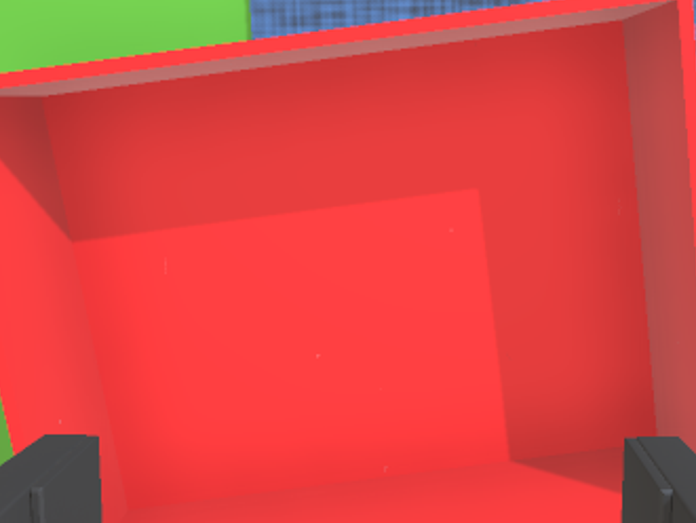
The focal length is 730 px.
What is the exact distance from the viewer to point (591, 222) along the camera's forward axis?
0.308 meters

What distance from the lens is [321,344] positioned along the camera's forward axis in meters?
0.330

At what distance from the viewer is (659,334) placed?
0.301m

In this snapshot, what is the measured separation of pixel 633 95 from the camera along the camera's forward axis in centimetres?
28.8

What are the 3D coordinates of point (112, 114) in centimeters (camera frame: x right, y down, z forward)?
(-9.8, -6.3, 31.5)

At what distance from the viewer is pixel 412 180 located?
31.0 centimetres

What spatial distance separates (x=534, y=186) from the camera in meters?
0.306

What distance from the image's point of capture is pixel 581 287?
314 mm

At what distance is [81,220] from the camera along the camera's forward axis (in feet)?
1.072
